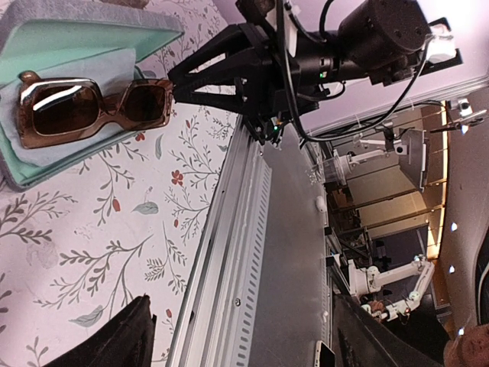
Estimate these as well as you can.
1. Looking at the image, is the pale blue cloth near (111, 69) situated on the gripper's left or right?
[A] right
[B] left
B
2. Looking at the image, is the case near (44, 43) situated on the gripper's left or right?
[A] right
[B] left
B
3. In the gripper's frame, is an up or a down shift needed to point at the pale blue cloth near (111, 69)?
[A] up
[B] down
A
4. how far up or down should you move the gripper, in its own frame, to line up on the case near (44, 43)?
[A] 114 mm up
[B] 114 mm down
A
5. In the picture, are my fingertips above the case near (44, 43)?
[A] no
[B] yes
A
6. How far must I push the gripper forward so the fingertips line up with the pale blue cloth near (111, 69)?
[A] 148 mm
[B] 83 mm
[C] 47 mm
A
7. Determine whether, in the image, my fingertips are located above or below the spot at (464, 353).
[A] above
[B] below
A
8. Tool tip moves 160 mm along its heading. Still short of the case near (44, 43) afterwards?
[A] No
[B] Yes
A
